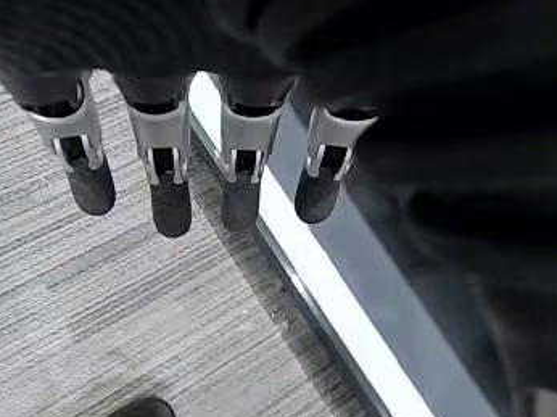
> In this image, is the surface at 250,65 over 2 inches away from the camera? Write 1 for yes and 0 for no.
1
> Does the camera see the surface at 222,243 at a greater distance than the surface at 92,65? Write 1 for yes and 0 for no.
1
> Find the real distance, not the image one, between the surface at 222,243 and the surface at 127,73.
20.1 inches
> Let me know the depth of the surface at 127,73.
3.2 inches
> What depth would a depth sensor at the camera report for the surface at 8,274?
19.6 inches
